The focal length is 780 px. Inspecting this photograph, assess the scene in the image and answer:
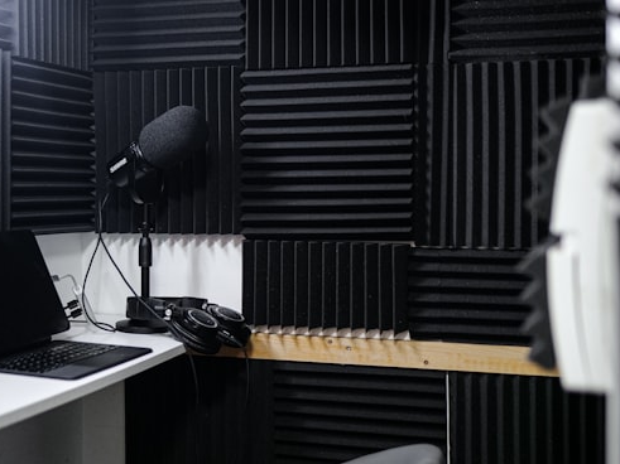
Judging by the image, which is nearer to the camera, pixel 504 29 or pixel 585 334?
pixel 585 334

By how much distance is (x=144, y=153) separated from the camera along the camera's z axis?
8.17 ft

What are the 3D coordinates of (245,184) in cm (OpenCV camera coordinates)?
(-23, -17, 271)

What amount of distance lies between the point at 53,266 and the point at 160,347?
2.05ft

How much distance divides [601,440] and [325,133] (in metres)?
1.29

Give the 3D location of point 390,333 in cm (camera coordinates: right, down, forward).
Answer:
(27, 34, 261)

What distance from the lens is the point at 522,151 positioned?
2471 millimetres

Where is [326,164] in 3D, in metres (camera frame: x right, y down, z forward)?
(0.05, -0.23, 2.64)

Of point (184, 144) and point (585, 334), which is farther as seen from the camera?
point (184, 144)

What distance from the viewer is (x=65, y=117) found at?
2710mm

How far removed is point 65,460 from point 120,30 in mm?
1564

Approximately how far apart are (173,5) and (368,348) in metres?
1.38

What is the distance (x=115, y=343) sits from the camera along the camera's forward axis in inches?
94.1

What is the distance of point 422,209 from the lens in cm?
258

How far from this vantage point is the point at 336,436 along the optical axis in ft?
8.67

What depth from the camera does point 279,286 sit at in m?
2.69

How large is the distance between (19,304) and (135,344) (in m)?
0.36

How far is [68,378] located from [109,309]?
1.01 m

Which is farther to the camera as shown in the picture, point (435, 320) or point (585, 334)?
point (435, 320)

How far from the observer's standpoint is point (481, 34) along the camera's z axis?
8.16ft

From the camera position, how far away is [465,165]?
2527mm
